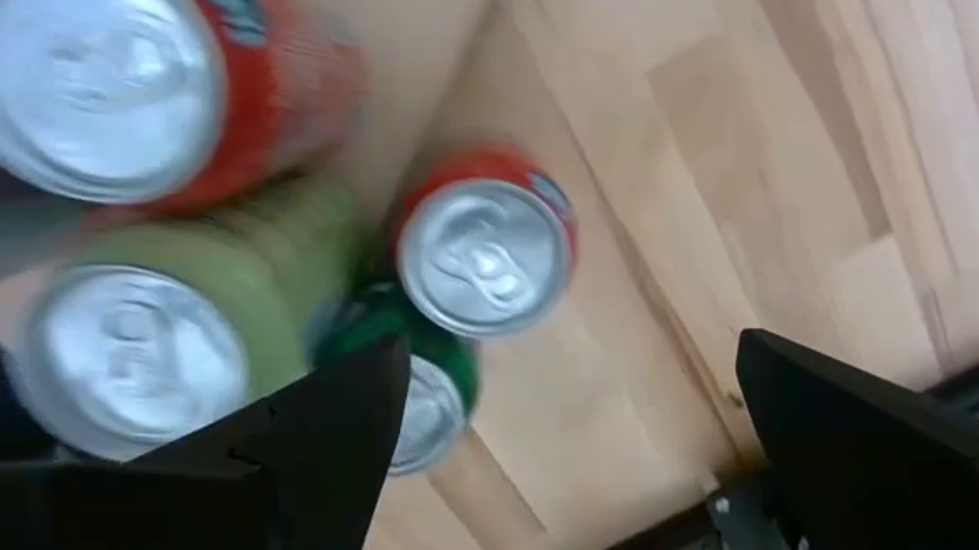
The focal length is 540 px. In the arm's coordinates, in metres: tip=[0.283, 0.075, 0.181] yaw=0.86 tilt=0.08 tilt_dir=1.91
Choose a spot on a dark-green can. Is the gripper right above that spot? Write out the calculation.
Dark-green can: at (424, 407)
Spot straight below the gripper: (555, 250)
Gap right in the image: about -0.044 m
Gap up in the image: about -0.054 m
Image right, in the arm's axes = (cos(yaw), sin(yaw)) = (cos(0.86), sin(0.86)) = (0.652, 0.758)
Image up, in the arm's axes = (-sin(yaw), cos(yaw)) = (-0.758, 0.652)
Move = gap right * image right + gap up * image up = -0.044 * (0.652, 0.758) + (-0.054) * (-0.758, 0.652) = (0.012, -0.069) m
Target = tip + move = (0.283, 0.075) + (0.012, -0.069) = (0.295, 0.006) m
Length of the move = sqrt(0.012^2 + (-0.069)^2) = 0.070 m
Lined up (within 0.02 m)? 0.070 >= 0.02, so no
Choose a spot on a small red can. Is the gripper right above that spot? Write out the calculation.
Small red can: at (484, 254)
Spot straight below the gripper: (555, 250)
Gap right in the image: about -0.023 m
Gap up in the image: about 0.000 m
Image right, in the arm's axes = (cos(yaw), sin(yaw)) = (cos(0.86), sin(0.86)) = (0.652, 0.758)
Image up, in the arm's axes = (-sin(yaw), cos(yaw)) = (-0.758, 0.652)
Move = gap right * image right + gap up * image up = -0.023 * (0.652, 0.758) + 0.000 * (-0.758, 0.652) = (-0.015, -0.017) m
Target = tip + move = (0.283, 0.075) + (-0.015, -0.017) = (0.268, 0.058) m
Length of the move = sqrt((-0.015)^2 + (-0.017)^2) = 0.023 m
Lined up (within 0.02 m)? 0.023 >= 0.02, so no
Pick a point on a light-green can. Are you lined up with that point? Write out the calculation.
Light-green can: at (135, 354)
Spot straight below the gripper: (555, 250)
Gap right in the image: about -0.103 m
Gap up in the image: about -0.009 m
Image right, in the arm's axes = (cos(yaw), sin(yaw)) = (cos(0.86), sin(0.86)) = (0.652, 0.758)
Image up, in the arm's axes = (-sin(yaw), cos(yaw)) = (-0.758, 0.652)
Move = gap right * image right + gap up * image up = -0.103 * (0.652, 0.758) + (-0.009) * (-0.758, 0.652) = (-0.060, -0.084) m
Target = tip + move = (0.283, 0.075) + (-0.060, -0.084) = (0.223, -0.009) m
Length of the move = sqrt((-0.060)^2 + (-0.084)^2) = 0.103 m
Lined up (within 0.02 m)? 0.103 >= 0.02, so no
